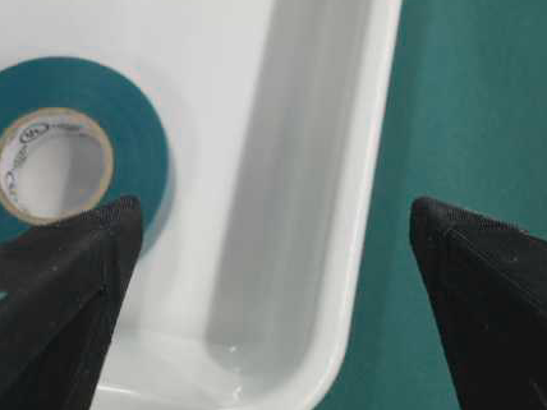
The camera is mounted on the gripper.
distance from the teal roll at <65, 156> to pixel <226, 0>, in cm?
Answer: 7.7 centimeters.
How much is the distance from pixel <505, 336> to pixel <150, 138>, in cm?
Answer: 15.2 centimeters.
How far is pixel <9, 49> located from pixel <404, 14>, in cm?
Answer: 13.6 centimeters.
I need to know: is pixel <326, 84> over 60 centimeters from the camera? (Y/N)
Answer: N.
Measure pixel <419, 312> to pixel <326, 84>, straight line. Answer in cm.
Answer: 7.7 centimeters.
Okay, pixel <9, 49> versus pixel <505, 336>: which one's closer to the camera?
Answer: Pixel <505, 336>.
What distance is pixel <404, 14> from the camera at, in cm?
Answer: 28.1 centimeters.
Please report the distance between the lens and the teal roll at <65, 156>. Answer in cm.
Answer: 26.0 centimeters.
